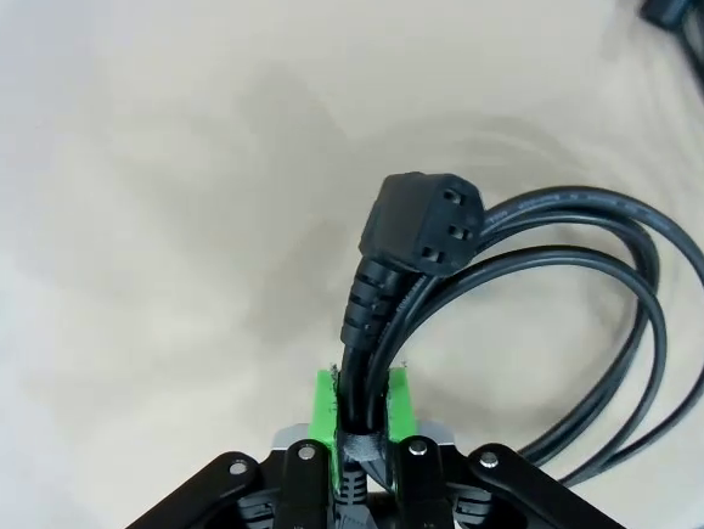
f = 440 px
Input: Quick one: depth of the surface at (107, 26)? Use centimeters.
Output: 13.4cm.
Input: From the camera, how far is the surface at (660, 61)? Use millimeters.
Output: 140mm.
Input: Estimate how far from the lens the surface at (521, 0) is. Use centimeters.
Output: 13.4cm.
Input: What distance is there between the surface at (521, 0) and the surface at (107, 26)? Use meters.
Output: 0.157m.
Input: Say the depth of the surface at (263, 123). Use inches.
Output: 6.0in.
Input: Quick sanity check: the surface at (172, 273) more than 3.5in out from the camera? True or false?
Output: True.
